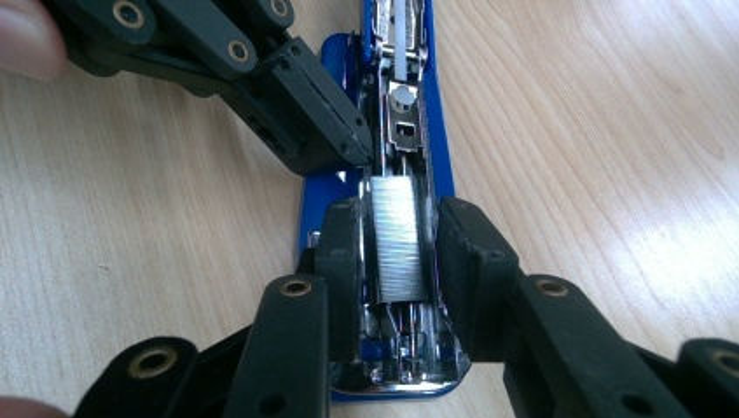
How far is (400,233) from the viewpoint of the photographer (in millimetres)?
91

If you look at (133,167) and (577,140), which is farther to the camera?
(577,140)

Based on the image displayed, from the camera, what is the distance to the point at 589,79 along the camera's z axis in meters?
0.198

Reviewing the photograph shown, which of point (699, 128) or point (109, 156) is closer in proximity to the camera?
point (109, 156)

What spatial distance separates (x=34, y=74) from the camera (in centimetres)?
7.0

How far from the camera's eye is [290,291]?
6.6cm

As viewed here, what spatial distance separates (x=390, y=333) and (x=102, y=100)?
123 millimetres

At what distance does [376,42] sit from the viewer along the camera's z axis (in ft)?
0.414

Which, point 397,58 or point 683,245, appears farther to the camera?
point 683,245

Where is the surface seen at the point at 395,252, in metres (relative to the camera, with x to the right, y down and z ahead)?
(0.006, 0.010, 0.089)

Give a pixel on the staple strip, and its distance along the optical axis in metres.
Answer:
(397, 240), 0.090 metres

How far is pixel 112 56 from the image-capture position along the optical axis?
7.2 cm

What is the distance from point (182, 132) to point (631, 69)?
0.757ft

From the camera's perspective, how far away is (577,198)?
0.554 feet

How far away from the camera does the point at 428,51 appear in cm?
13.1

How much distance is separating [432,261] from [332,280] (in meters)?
0.029

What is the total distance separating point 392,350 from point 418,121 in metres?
0.069

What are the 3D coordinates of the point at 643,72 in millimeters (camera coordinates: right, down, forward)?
(154, -77, 212)
